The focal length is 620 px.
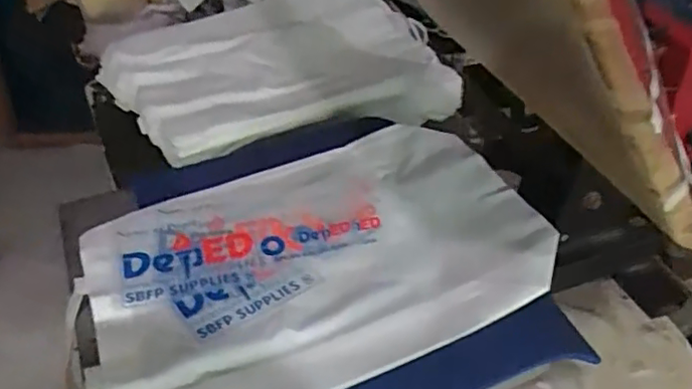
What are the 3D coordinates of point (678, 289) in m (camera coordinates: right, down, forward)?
(0.430, 0.124, 0.781)

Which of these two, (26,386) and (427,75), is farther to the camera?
(26,386)

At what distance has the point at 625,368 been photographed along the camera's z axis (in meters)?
0.660

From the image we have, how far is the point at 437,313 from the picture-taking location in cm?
54.2

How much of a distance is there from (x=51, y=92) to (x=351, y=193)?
1261 mm

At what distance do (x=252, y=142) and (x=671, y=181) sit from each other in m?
0.487

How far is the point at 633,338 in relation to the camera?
693 millimetres

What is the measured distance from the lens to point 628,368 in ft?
2.164

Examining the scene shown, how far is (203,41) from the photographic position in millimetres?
910

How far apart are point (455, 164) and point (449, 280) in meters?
0.153

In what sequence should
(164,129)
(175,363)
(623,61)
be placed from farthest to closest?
(164,129), (175,363), (623,61)

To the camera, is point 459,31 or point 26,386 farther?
point 26,386

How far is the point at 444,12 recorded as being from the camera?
0.911 m

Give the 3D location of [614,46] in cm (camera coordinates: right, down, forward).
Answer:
(12.4, -6.8, 28.7)

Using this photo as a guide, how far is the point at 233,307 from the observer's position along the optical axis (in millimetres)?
558

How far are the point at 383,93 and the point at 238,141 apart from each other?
0.239 meters

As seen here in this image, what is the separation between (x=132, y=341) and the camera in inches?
20.97

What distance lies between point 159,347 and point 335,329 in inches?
5.98

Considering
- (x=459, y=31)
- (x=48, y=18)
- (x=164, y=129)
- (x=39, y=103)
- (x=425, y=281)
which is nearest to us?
(x=425, y=281)

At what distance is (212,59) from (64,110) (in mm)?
916

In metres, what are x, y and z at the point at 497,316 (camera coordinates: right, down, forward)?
(0.133, 0.107, 0.534)

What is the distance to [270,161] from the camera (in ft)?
2.399

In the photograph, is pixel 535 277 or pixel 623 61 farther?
pixel 535 277
